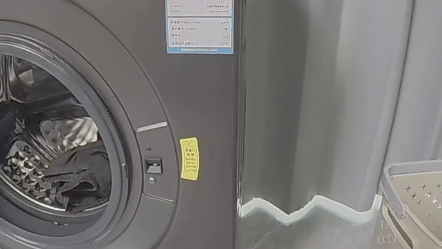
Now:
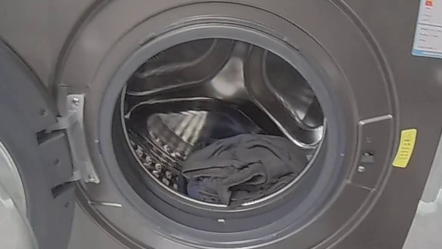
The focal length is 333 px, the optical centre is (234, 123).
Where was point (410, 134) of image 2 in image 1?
[191, 143]
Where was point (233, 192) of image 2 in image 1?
[74, 198]
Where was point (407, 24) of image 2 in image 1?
[155, 19]
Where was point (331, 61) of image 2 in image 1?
[91, 67]
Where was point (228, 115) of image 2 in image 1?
hidden
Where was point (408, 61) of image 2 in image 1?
[165, 61]
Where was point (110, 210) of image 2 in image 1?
out of view
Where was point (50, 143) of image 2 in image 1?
out of view
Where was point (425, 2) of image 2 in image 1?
out of view
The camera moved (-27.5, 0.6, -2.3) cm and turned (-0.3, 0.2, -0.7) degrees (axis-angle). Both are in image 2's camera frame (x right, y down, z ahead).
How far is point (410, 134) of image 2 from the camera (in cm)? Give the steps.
Match in image 1: (191, 143)
Lens distortion: too large to triangulate
Estimated depth ≈ 40.0 cm
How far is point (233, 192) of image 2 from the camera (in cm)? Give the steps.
Match in image 1: (74, 198)
Lens distortion: too large to triangulate
Estimated depth ≈ 54.8 cm
